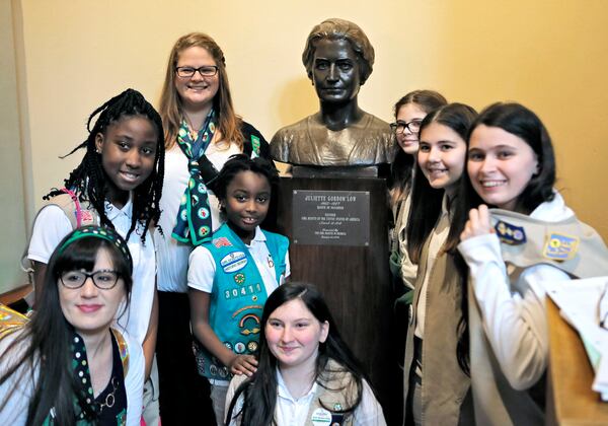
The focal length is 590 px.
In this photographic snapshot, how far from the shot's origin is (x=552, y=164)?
1.67 metres

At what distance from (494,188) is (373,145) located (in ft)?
4.71

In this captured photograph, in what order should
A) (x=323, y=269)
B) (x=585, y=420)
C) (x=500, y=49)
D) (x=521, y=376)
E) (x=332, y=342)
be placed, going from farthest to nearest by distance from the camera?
1. (x=500, y=49)
2. (x=323, y=269)
3. (x=332, y=342)
4. (x=521, y=376)
5. (x=585, y=420)

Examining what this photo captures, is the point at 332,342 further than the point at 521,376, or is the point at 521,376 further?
the point at 332,342

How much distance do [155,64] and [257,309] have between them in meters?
2.38

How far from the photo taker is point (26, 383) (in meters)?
1.73

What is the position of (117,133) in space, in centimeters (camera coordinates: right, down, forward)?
(-71, -30, 225)

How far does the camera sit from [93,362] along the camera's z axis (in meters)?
1.87

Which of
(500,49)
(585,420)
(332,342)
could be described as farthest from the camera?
(500,49)

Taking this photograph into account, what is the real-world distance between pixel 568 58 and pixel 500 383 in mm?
2649

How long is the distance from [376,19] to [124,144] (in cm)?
236

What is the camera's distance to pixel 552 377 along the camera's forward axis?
1.25m

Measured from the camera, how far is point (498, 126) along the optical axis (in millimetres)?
1684

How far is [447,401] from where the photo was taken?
195 centimetres

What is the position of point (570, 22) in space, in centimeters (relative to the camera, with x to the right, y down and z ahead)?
(162, -116, 360)

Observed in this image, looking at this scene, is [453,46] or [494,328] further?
[453,46]

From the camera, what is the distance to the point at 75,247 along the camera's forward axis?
5.97 ft

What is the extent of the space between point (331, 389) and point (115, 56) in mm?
3103

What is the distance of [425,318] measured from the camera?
2.03 meters

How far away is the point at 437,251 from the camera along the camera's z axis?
6.95ft

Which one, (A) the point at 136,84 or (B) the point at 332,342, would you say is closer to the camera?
(B) the point at 332,342

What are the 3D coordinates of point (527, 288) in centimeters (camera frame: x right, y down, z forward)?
(61, 20, 160)

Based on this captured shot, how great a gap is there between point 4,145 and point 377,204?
8.61 feet
